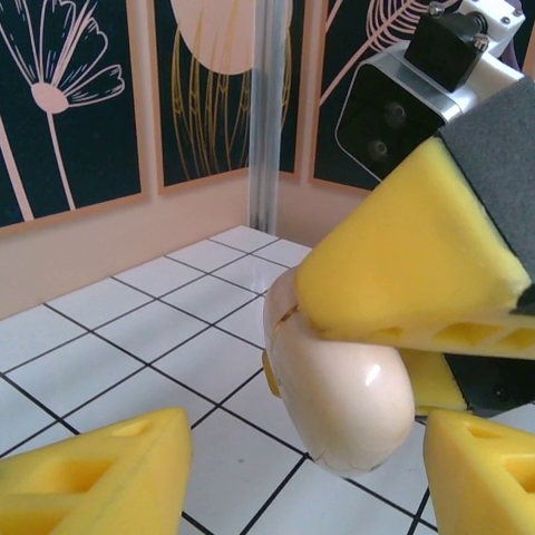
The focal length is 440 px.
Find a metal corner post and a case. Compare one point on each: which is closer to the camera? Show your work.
Metal corner post: pixel (270, 101), depth ~ 79.2 cm
Case: pixel (342, 390), depth ~ 8.1 cm
Depths: 8.1 < 79.2
Answer: case
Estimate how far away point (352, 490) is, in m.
0.35
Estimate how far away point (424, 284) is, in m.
0.07
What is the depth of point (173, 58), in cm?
62.4
